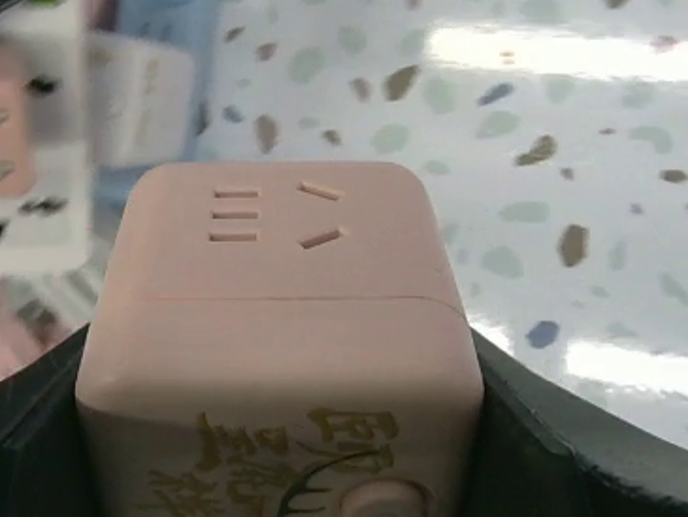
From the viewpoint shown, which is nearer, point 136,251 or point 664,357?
point 136,251

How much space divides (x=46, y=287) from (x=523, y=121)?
287mm

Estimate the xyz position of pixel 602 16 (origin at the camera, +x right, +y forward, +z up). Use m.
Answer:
(0.116, 0.341, 0.110)

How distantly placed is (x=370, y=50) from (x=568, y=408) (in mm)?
297

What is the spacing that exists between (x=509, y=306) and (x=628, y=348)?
5.7cm

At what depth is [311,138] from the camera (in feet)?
1.25

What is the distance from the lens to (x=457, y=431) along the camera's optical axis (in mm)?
104

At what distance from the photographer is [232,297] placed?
10.7 centimetres

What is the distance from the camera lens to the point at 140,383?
0.10 meters

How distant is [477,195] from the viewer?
1.205 ft

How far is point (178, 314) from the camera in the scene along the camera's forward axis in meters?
0.10

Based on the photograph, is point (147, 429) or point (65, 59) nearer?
point (147, 429)

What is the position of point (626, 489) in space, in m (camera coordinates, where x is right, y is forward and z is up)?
(0.024, 0.066, -0.020)

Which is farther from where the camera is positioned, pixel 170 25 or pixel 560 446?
pixel 170 25

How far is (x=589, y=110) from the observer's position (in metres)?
0.35

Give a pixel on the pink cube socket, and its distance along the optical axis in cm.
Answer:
(278,325), 10.3 cm

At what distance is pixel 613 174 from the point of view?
0.35 m

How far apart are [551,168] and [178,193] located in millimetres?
263
